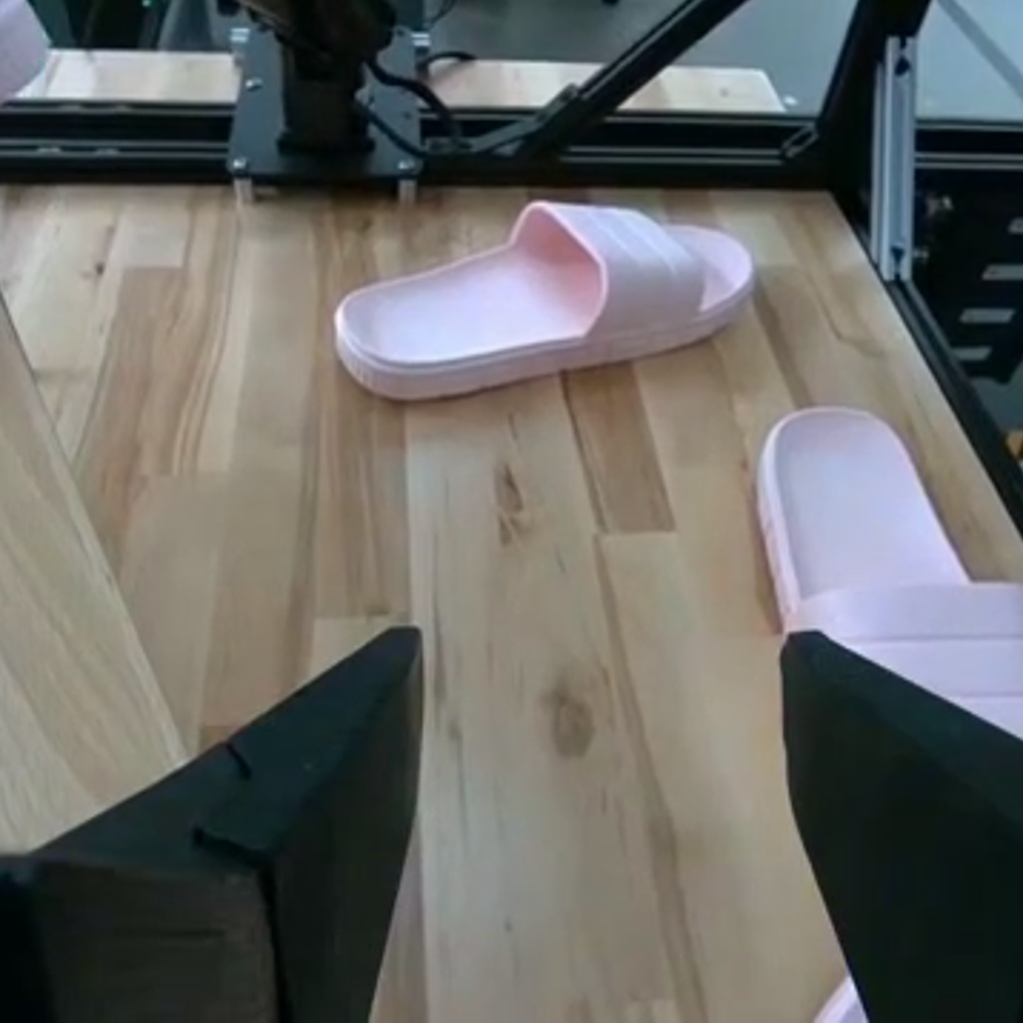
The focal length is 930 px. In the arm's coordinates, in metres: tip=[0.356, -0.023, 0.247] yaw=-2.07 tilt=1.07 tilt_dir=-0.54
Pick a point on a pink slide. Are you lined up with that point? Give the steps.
Pink slide: pixel (612, 284)
Where the gripper would land if lowered vertically: below the picture
Error right in the picture: about 0.044 m
Error up in the picture: about 0.361 m
Picture right, in the arm's axes = (cos(yaw), sin(yaw)) = (cos(-2.07), sin(-2.07)) = (-0.479, -0.878)
Picture up, in the arm's axes = (-sin(yaw), cos(yaw)) = (0.878, -0.479)
Move = error right * picture right + error up * picture up = 0.044 * (-0.479, -0.878) + 0.361 * (0.878, -0.479) = (0.296, -0.212) m
Target = tip + move = (0.356, -0.023) + (0.296, -0.212) = (0.652, -0.235) m
Distance to move = sqrt(0.296^2 + (-0.212)^2) = 0.364 m
Lined up (within 0.02 m)? 0.364 >= 0.02, so no
